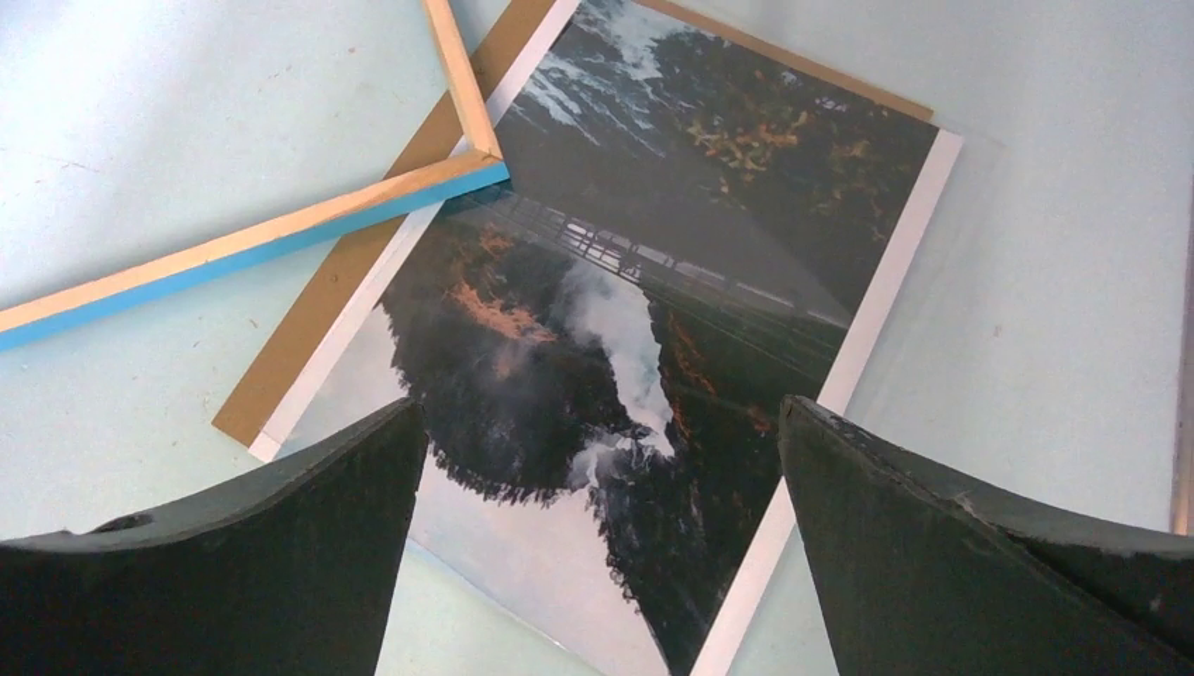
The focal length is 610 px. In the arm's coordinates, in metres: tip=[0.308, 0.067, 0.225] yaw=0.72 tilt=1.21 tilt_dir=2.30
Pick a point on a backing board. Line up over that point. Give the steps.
Backing board: at (293, 345)
Where the gripper would land: (613, 487)
Error right in the image: about -0.199 m
Error up in the image: about 0.087 m
Image right, in the arm's axes = (cos(yaw), sin(yaw)) = (cos(0.72), sin(0.72)) = (0.752, 0.659)
Image up, in the arm's axes = (-sin(yaw), cos(yaw)) = (-0.659, 0.752)
Move = error right * image right + error up * image up = -0.199 * (0.752, 0.659) + 0.087 * (-0.659, 0.752) = (-0.207, -0.066) m
Goal = tip + move = (0.308, 0.067) + (-0.207, -0.066) = (0.101, 0.001) m
Length of the move = sqrt((-0.207)^2 + (-0.066)^2) = 0.217 m
Already lined up (within 0.02 m)? 0.217 >= 0.02, so no
